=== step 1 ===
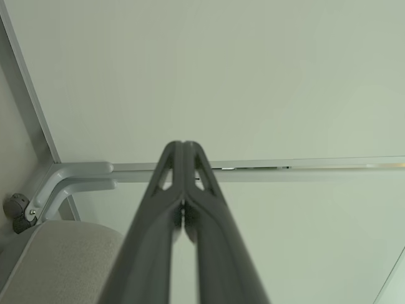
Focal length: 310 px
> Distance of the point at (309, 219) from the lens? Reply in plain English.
The distance between the camera and the point at (309, 219) comes out to 106.9 cm.
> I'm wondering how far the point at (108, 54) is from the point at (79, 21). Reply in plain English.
Measured in 3D, the distance from the point at (79, 21) to the point at (108, 54) is 9.8 cm.
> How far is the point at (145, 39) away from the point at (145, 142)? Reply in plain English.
As the crow flies, the point at (145, 39) to the point at (145, 142) is 29.6 cm.
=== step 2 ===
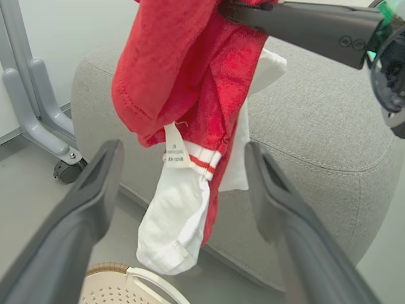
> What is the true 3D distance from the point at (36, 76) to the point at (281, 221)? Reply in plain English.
The direct distance between the point at (36, 76) and the point at (281, 221) works out to 79.9 cm.
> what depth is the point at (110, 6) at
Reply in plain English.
The image puts the point at (110, 6) at a depth of 84.4 cm.
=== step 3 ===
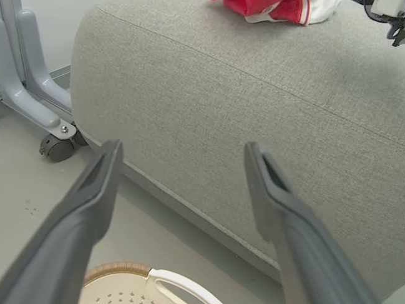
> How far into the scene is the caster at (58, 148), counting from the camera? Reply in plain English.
From the look of it, the caster at (58, 148) is 59.5 cm from the camera.
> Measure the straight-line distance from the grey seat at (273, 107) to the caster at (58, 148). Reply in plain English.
The caster at (58, 148) lies at a distance from the grey seat at (273, 107) of about 45.2 cm.
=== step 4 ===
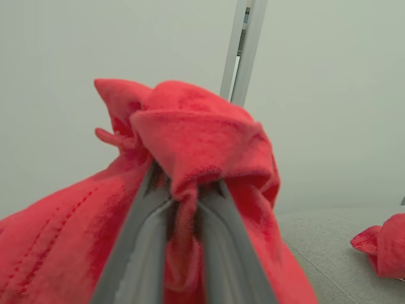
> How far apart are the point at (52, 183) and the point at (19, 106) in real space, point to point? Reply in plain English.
The straight-line distance between the point at (52, 183) and the point at (19, 106) is 19.4 cm.
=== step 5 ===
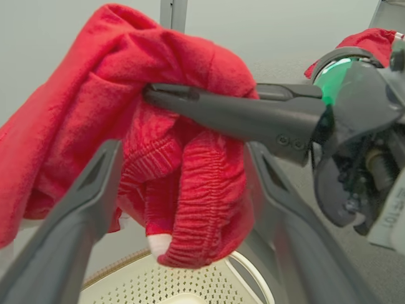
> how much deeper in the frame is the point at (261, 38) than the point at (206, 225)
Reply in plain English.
Depth-wise, the point at (261, 38) exceeds the point at (206, 225) by 89.1 cm.
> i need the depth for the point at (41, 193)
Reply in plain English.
The point at (41, 193) lies at roughly 13.2 cm from the camera.
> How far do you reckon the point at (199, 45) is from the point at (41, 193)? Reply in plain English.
Taking depth into account, the point at (199, 45) and the point at (41, 193) are 9.6 cm apart.
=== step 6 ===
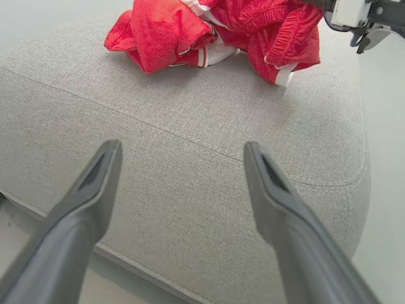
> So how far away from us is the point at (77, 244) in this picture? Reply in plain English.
Along the camera's viewing axis, the point at (77, 244) is 7.3 cm out.
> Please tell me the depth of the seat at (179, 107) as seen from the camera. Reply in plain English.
The camera sees the seat at (179, 107) at a depth of 35.2 cm.
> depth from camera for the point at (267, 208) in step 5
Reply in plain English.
The estimated depth of the point at (267, 208) in step 5 from the camera is 8.6 cm.
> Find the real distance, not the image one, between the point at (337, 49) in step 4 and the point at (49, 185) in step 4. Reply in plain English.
The estimated distance from the point at (49, 185) in step 4 to the point at (337, 49) in step 4 is 90.3 cm.
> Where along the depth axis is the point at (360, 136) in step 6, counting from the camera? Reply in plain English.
The depth of the point at (360, 136) in step 6 is 38.6 cm.
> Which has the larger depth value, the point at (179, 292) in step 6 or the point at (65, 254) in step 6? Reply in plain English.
Looking at the point at (179, 292) in step 6 and the point at (65, 254) in step 6, the one further back is the point at (179, 292) in step 6.
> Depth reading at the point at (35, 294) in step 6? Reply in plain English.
The point at (35, 294) in step 6 lies at roughly 5.8 cm from the camera.
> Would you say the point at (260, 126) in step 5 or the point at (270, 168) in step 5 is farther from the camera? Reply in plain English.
Of the point at (260, 126) in step 5 and the point at (270, 168) in step 5, the one sitting further away is the point at (260, 126) in step 5.
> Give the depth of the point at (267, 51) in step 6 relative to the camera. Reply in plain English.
The point at (267, 51) in step 6 is at a depth of 35.0 cm.
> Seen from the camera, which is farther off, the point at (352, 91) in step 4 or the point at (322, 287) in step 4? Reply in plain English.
Ranking the point at (352, 91) in step 4 and the point at (322, 287) in step 4 by depth, the farther comes out as the point at (352, 91) in step 4.
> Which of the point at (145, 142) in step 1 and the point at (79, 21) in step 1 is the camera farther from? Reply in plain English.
Checking the point at (145, 142) in step 1 against the point at (79, 21) in step 1, the farther from the camera turns out to be the point at (145, 142) in step 1.
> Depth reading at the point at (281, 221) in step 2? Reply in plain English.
Measured from the camera, the point at (281, 221) in step 2 is 8.1 cm away.
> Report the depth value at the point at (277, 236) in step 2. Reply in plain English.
The point at (277, 236) in step 2 has a depth from the camera of 8.4 cm.
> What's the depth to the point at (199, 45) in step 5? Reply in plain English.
The z-distance from the camera to the point at (199, 45) in step 5 is 13.0 cm.
